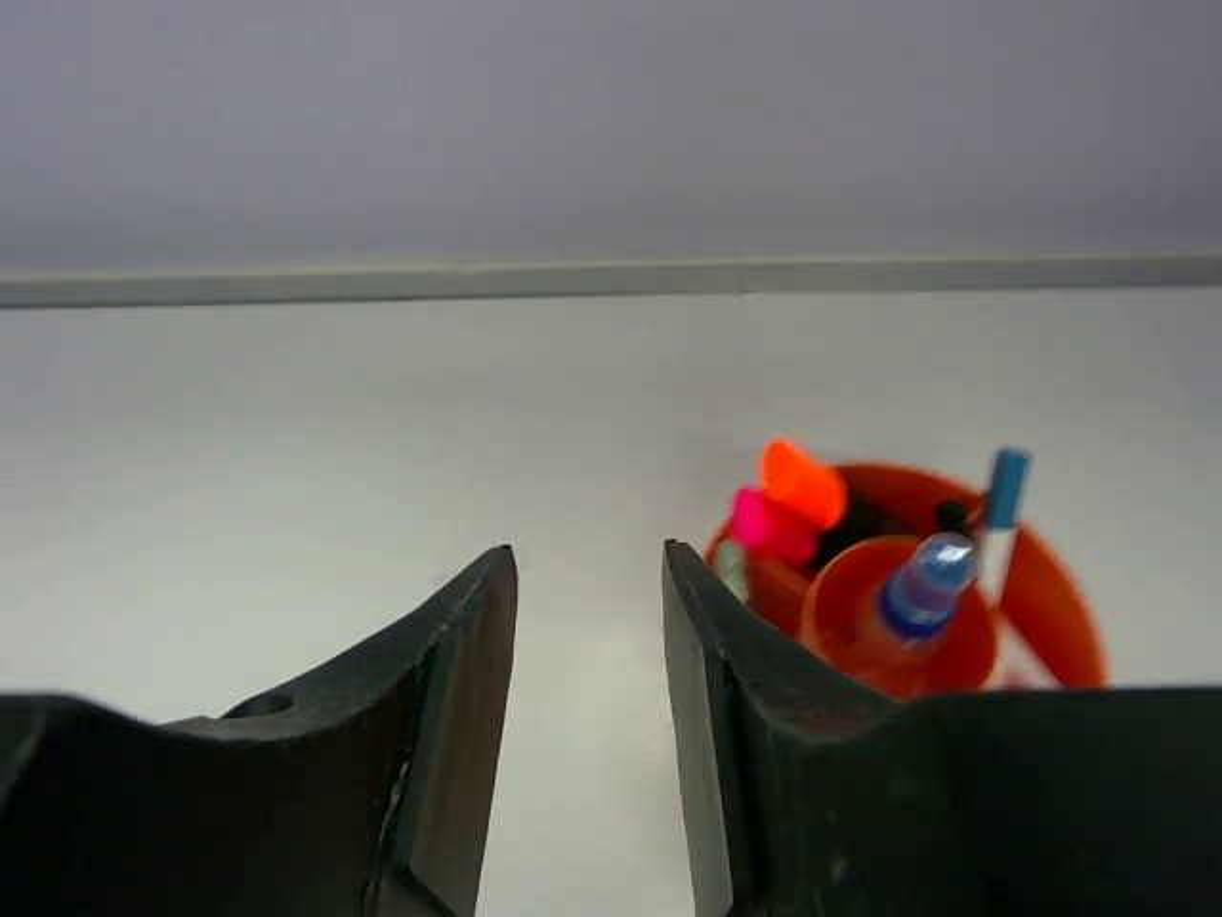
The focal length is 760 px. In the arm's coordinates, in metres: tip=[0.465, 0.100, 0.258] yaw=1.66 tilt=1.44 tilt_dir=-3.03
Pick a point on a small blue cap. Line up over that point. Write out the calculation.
Small blue cap: at (1012, 463)
Going straight down, the gripper lands at: (660, 776)
Gap right in the picture ≈ 0.140 m
Gap up in the picture ≈ 0.085 m
Picture right, in the arm's axes = (cos(yaw), sin(yaw)) = (cos(1.66), sin(1.66)) = (-0.089, 0.996)
Picture up, in the arm's axes = (-sin(yaw), cos(yaw)) = (-0.996, -0.089)
Move = gap right × picture right + gap up × picture up = 0.140 × (-0.089, 0.996) + 0.085 × (-0.996, -0.089) = (-0.097, 0.132) m
Goal = tip + move = (0.465, 0.100) + (-0.097, 0.132) = (0.368, 0.232) m
Length of the move = √((-0.097)² + 0.132²) = 0.164 m
Lined up to begin with (within 0.02 m)? 0.164 ≥ 0.02, so no
